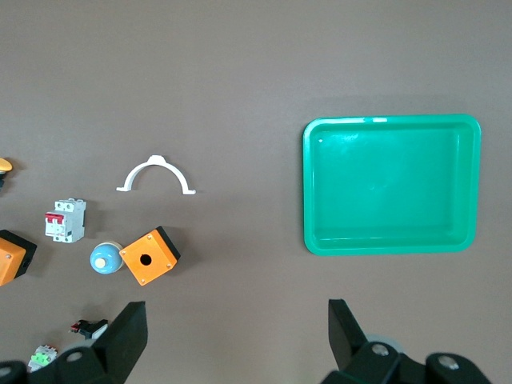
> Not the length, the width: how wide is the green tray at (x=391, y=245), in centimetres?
I'd say 33.1 centimetres.
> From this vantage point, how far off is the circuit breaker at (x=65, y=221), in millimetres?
The circuit breaker at (x=65, y=221) sits about 559 millimetres away.
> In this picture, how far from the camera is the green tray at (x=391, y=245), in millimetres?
The green tray at (x=391, y=245) sits about 599 millimetres away.
